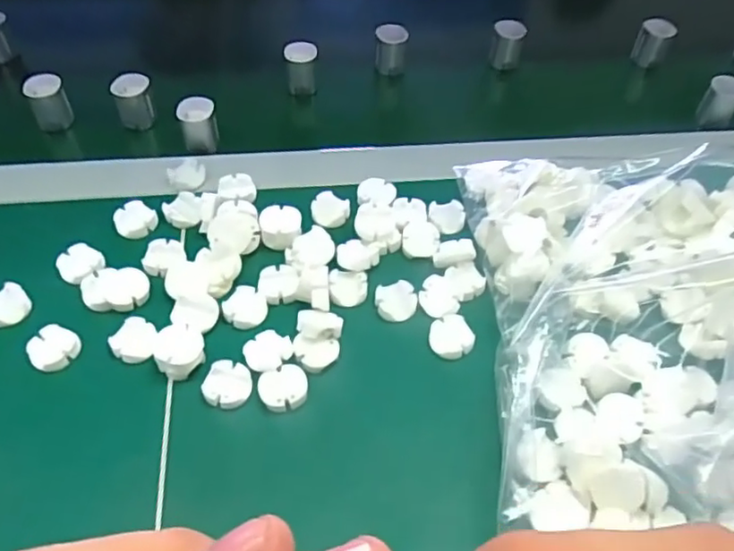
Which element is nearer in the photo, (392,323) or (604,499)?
(604,499)

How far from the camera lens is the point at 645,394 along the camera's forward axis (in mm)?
363

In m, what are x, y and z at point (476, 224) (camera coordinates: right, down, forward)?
(0.077, -0.036, 0.441)

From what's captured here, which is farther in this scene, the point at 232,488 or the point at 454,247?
the point at 454,247

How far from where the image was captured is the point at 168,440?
1.152 ft

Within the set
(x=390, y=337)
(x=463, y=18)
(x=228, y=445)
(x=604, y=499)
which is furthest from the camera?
(x=463, y=18)

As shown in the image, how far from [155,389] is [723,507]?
0.317m

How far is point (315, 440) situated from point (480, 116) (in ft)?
1.302

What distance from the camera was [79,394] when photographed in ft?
1.216

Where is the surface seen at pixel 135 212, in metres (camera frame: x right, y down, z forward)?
(-0.163, -0.045, 0.444)

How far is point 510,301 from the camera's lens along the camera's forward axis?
391mm

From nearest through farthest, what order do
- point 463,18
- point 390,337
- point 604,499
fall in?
point 604,499, point 390,337, point 463,18

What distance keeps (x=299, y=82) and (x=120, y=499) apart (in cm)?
37.2

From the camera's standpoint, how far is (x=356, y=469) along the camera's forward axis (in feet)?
1.204

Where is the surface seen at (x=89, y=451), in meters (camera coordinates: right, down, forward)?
(-0.154, 0.098, 0.350)

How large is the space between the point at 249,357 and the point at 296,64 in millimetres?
290

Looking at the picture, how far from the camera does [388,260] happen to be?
1.413 feet

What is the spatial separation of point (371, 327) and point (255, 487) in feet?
0.382

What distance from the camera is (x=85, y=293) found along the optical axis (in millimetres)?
402

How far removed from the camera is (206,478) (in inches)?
13.54

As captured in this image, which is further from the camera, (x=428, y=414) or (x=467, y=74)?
(x=467, y=74)

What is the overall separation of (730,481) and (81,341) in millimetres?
377

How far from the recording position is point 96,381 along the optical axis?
0.375 meters
